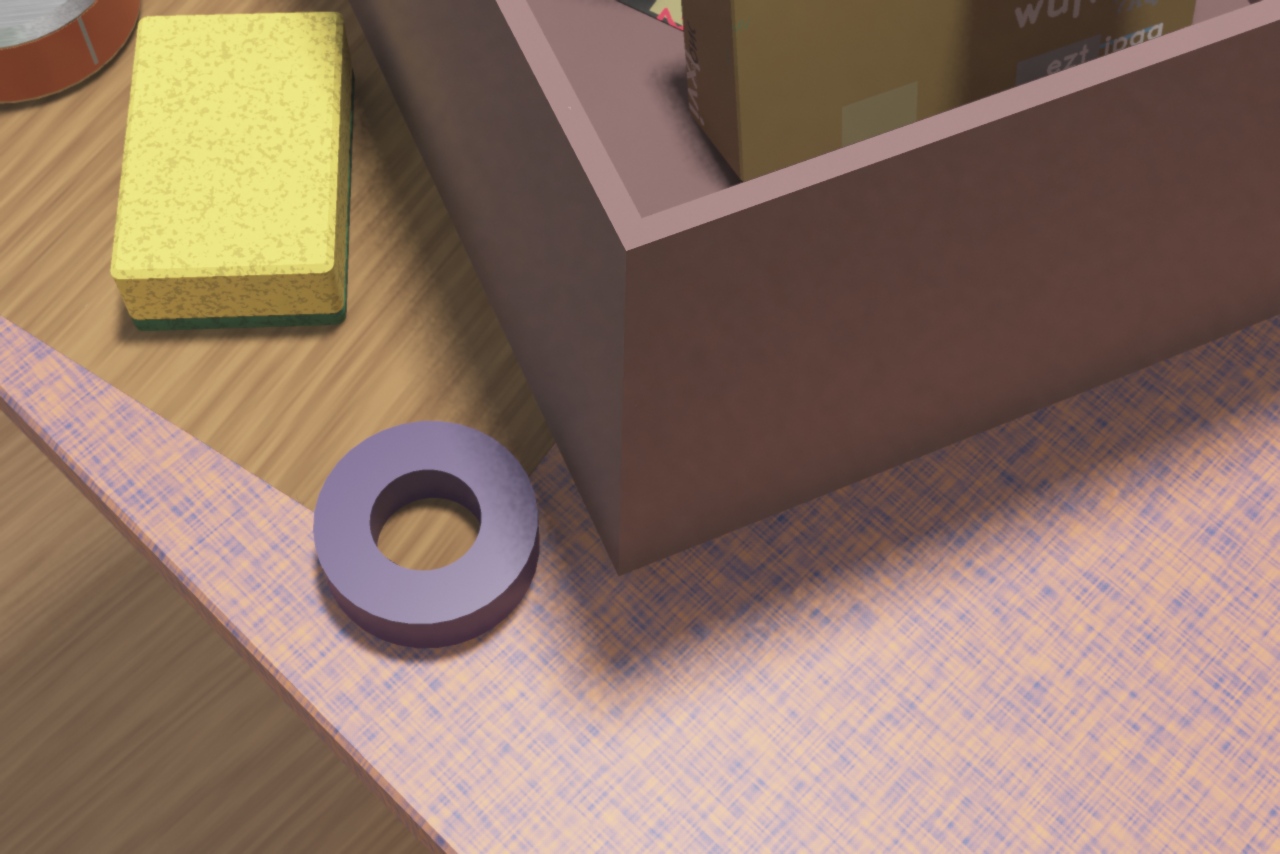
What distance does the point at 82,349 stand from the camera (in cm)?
53.8

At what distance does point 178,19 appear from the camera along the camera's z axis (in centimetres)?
55.9

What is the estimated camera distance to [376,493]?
495 millimetres

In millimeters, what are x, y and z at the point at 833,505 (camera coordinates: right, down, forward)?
(58, 24, 518)

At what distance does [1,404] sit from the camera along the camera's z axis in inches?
21.50

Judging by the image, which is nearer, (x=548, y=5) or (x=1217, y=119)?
(x=1217, y=119)

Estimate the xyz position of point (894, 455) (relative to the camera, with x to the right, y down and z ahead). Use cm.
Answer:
(7.6, 0.9, 51.6)

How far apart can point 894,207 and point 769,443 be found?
0.101m

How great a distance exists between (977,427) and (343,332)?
0.200 meters

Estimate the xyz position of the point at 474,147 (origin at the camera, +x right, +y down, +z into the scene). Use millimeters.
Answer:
(-46, -78, 477)

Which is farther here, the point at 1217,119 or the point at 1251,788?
the point at 1251,788

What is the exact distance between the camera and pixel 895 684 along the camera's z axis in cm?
49.1

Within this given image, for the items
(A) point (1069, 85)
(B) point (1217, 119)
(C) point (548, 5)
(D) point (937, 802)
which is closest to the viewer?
(A) point (1069, 85)

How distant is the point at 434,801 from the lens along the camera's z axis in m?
0.472

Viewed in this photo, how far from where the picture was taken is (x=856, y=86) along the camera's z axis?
54.8cm

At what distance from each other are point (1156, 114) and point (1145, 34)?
20.0 cm

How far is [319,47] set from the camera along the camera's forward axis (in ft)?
1.819

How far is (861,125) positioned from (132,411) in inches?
9.80

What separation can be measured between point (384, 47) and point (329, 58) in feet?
0.073

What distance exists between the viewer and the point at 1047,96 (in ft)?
1.235

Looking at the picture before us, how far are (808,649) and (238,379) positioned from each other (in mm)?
194

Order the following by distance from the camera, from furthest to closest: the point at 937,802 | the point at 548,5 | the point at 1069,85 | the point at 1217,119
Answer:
the point at 548,5, the point at 937,802, the point at 1217,119, the point at 1069,85

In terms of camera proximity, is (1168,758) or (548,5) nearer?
(1168,758)
